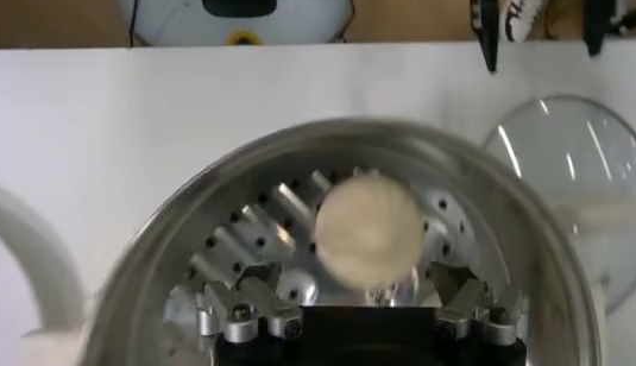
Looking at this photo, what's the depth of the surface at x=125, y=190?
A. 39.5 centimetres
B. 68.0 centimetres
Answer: A. 39.5 centimetres
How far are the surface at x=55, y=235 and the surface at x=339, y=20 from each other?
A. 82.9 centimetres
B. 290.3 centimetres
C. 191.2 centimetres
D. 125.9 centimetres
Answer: A. 82.9 centimetres
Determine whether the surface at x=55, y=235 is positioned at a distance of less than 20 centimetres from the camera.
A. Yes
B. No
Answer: B. No
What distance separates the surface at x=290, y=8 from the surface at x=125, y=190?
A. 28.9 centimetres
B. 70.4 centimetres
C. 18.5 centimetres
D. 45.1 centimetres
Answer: B. 70.4 centimetres
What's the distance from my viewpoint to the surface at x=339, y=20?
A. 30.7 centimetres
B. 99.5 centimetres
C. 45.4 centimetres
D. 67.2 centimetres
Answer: B. 99.5 centimetres
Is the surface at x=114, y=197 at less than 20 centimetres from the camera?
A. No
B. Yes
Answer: A. No
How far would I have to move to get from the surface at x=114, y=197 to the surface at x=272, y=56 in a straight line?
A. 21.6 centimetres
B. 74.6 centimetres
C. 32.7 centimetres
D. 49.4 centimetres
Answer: A. 21.6 centimetres
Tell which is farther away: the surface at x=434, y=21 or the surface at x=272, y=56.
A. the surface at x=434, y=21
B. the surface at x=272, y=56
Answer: A. the surface at x=434, y=21
